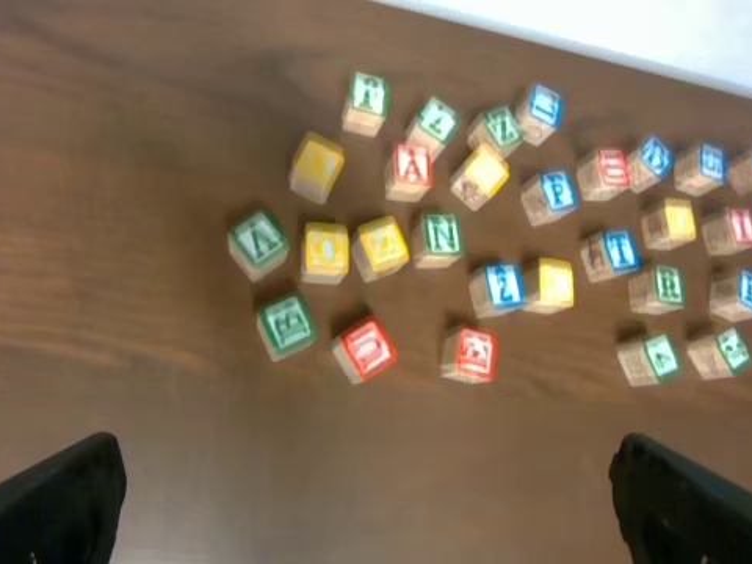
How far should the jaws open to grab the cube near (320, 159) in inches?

1.3in

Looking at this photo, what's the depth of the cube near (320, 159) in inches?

14.8in

